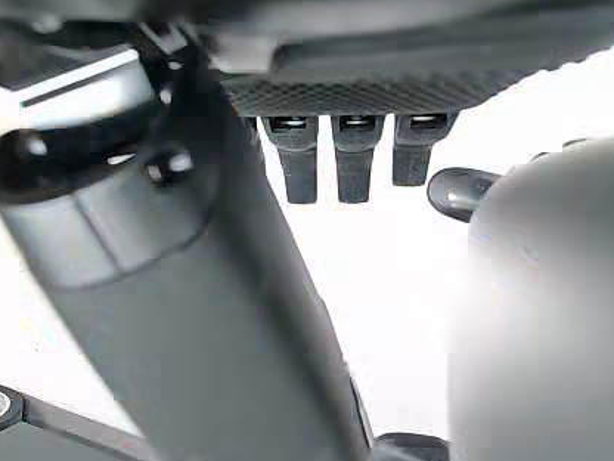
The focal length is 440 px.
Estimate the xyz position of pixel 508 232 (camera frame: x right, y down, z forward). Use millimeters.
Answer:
(54, 1, 122)

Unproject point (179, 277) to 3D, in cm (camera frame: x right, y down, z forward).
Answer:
(-1.5, 0.5, 5.1)

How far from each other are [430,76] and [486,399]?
0.083 metres

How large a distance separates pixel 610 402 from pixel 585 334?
0.068 ft

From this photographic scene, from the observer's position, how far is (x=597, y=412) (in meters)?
0.103

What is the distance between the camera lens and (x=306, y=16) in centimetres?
5.3

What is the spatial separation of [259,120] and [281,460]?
0.242 ft

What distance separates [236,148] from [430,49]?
30 millimetres

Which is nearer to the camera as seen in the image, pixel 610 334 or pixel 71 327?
pixel 71 327

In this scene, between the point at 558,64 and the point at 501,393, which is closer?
the point at 558,64

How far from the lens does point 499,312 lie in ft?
0.394

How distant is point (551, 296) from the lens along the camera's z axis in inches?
5.00

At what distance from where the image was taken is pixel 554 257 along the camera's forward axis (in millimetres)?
119

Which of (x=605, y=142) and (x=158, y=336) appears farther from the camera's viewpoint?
(x=605, y=142)

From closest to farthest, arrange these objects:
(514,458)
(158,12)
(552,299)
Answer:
(158,12) → (514,458) → (552,299)

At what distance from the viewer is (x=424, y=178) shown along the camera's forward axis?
0.183 metres

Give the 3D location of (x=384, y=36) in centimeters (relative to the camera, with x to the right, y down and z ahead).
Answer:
(1.0, -2.5, 5.8)

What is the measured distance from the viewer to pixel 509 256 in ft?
0.395

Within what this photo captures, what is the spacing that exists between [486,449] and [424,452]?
6.0cm

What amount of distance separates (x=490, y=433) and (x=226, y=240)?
87 mm

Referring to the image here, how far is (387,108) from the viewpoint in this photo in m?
0.082

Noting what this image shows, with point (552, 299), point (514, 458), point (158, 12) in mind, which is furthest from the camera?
point (552, 299)

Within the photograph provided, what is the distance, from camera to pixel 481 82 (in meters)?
0.069
